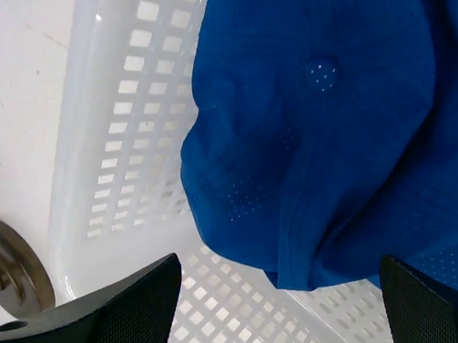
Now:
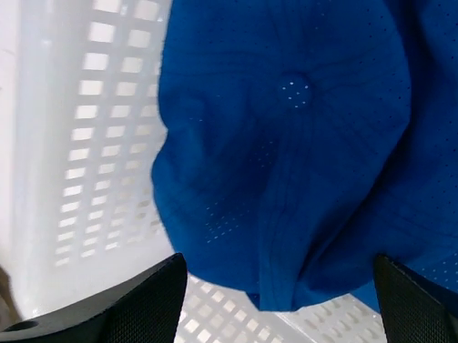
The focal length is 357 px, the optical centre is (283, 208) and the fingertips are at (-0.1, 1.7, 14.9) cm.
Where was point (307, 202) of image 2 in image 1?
[329, 181]
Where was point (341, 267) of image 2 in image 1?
[359, 246]
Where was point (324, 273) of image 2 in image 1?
[341, 253]
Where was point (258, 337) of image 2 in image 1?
[273, 318]
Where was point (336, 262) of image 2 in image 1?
[354, 241]
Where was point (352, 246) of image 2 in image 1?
[370, 225]
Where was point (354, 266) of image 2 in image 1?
[373, 248]
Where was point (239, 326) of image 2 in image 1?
[256, 306]
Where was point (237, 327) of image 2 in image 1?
[254, 307]
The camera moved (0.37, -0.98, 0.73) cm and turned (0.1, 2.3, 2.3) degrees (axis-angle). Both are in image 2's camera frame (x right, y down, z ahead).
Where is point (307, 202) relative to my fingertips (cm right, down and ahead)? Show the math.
Same point in image 1: (329, 181)
Lens distortion: small
Without the rotation = (329, 181) rotated by (-0.1, -2.3, -2.3) degrees = (313, 180)
Parallax in y = 180 - 202 = -22 px
Pixels from centre = 180 - 208 = -28 px
Depth = (focal length * move down - pixels from centre * move ahead) / parallax = (357 * (-0.98) - (-28) * 0.73) / (-22) = (-349.86 - (-20.44)) / (-22) = -329.42 / (-22) = 15.0 cm
Right of the camera = (x - centre x) * depth / focal length = (307 - 283) * 15.0 / 357 = 1.0 cm
Down from the camera = (y - centre y) * depth / focal length = (202 - 208) * 15.0 / 357 = -0.3 cm
Offset = (right, down, depth) - fingertips = (1.0, -0.3, 15.0) - (-0.1, 1.7, 14.9) = (1.1, -2.0, 0.1) cm
Would the fingertips close on that exact spot? no
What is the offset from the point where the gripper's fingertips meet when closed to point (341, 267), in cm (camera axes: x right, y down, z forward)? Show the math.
Same point in image 1: (359, 246)
Lens distortion: small
Without the rotation = (359, 246) rotated by (-0.1, -2.3, -2.3) degrees = (346, 244)
Parallax in y = 244 - 267 = -23 px
Pixels from centre = 244 - 208 = 36 px
Depth = (focal length * move down - pixels from centre * move ahead) / parallax = (357 * (-0.98) - 36 * 0.73) / (-23) = (-349.86 - 26.28) / (-23) = -376.14 / (-23) = 16.4 cm
Right of the camera = (x - centre x) * depth / focal length = (341 - 283) * 16.4 / 357 = 2.7 cm
Down from the camera = (y - centre y) * depth / focal length = (267 - 208) * 16.4 / 357 = 2.7 cm
Offset = (right, down, depth) - fingertips = (2.7, 2.7, 16.4) - (-0.1, 1.7, 14.9) = (2.8, 1.0, 1.5) cm
Would the fingertips close on that exact spot? maybe
